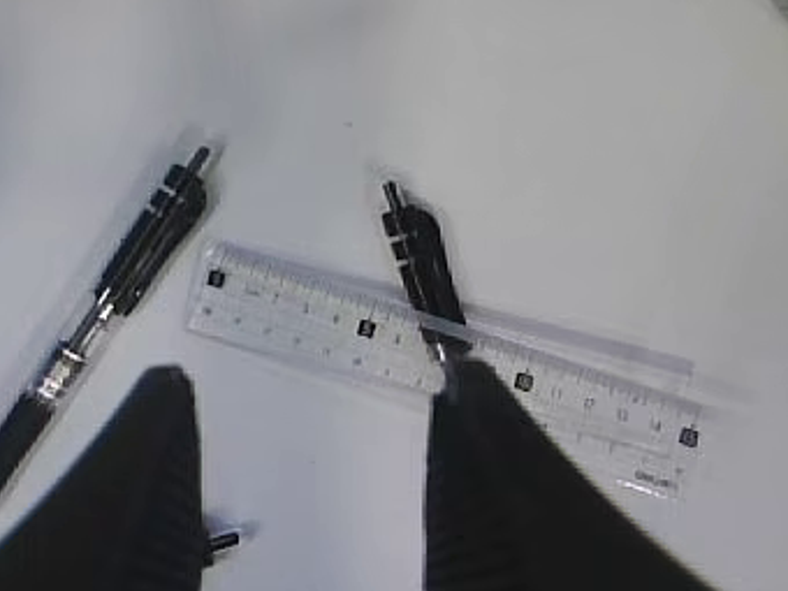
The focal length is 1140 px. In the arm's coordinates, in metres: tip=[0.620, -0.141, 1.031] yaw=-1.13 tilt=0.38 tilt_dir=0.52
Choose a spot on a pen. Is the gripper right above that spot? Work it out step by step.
Pen: at (179, 200)
Spot straight below the gripper: (318, 201)
Error right in the picture ≈ -0.043 m
Error up in the picture ≈ 0.002 m
Picture right, in the arm's axes = (cos(yaw), sin(yaw)) = (cos(-1.13), sin(-1.13)) = (0.427, -0.904)
Picture up, in the arm's axes = (-sin(yaw), cos(yaw)) = (0.904, 0.427)
Move = error right · picture right + error up · picture up = -0.043 · (0.427, -0.904) + 0.002 · (0.904, 0.427) = (-0.017, 0.040) m
Goal = tip + move = (0.620, -0.141) + (-0.017, 0.040) = (0.603, -0.101) m
Distance to move = √((-0.017)² + 0.040²) = 0.043 m
Lined up (within 0.02 m)? 0.043 ≥ 0.02, so no
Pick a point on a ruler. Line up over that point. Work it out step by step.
Ruler: at (617, 404)
Spot straight below the gripper: (318, 201)
Error right in the picture ≈ 0.092 m
Error up in the picture ≈ -0.063 m
Picture right, in the arm's axes = (cos(yaw), sin(yaw)) = (cos(-1.13), sin(-1.13)) = (0.427, -0.904)
Picture up, in the arm's axes = (-sin(yaw), cos(yaw)) = (0.904, 0.427)
Move = error right · picture right + error up · picture up = 0.092 · (0.427, -0.904) + (-0.063) · (0.904, 0.427) = (-0.018, -0.110) m
Goal = tip + move = (0.620, -0.141) + (-0.018, -0.110) = (0.602, -0.251) m
Distance to move = √((-0.018)² + (-0.110)²) = 0.111 m
Already lined up (within 0.02 m)? 0.111 ≥ 0.02, so no
